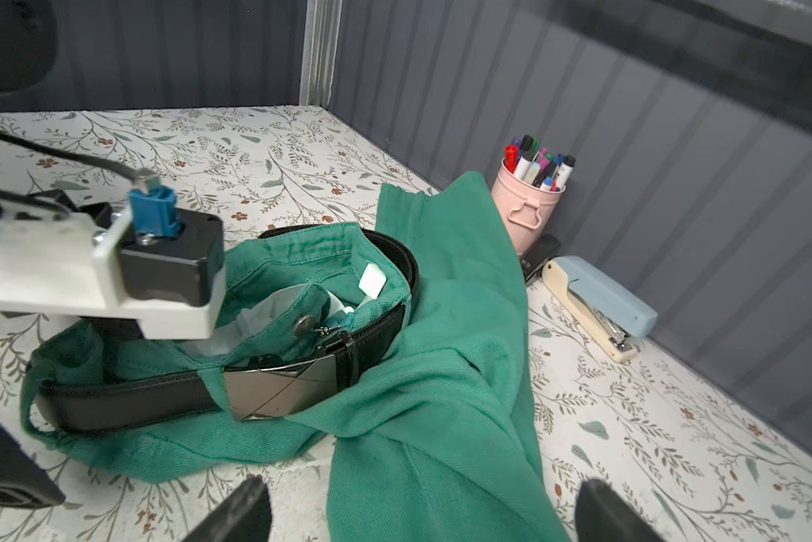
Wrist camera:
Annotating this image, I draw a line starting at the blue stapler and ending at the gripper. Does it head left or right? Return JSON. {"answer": "left"}
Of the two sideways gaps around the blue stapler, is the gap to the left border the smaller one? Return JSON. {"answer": "no"}
